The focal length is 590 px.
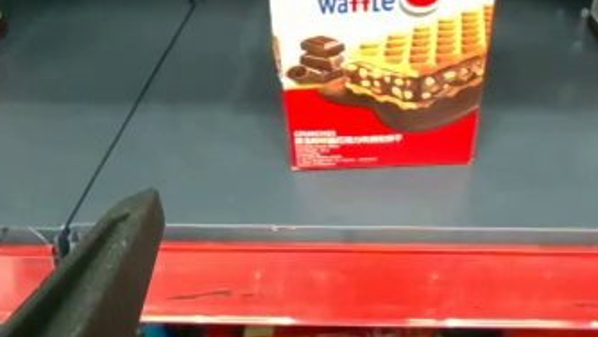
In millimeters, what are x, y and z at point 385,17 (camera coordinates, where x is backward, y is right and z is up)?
(-292, 43, 73)

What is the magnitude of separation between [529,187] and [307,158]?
0.406 feet

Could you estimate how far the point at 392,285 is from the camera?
0.914ft

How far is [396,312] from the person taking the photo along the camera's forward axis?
0.916ft

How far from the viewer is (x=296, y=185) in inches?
12.88

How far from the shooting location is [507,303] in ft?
0.888

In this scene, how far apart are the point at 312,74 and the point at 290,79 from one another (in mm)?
11

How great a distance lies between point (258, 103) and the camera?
39.9cm

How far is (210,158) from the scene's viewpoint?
351mm

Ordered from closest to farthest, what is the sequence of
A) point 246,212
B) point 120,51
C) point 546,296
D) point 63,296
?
point 63,296 < point 546,296 < point 246,212 < point 120,51

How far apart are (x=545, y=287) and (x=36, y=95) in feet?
1.133

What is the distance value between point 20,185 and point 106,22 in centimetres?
20.9

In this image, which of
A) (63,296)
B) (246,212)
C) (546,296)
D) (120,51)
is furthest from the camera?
(120,51)

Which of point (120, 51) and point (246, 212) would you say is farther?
point (120, 51)

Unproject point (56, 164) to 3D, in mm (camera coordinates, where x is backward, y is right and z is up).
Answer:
(-352, -139, 1)

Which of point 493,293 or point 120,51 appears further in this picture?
point 120,51

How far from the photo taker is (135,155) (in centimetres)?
35.5

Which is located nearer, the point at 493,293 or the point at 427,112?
the point at 493,293

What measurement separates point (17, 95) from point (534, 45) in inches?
14.68

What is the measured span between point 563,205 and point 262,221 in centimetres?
15.7

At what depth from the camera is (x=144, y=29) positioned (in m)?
0.492

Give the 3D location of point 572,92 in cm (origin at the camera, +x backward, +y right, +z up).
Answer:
(-38.3, 18.3, 5.1)

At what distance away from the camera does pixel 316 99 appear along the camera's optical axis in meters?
0.315
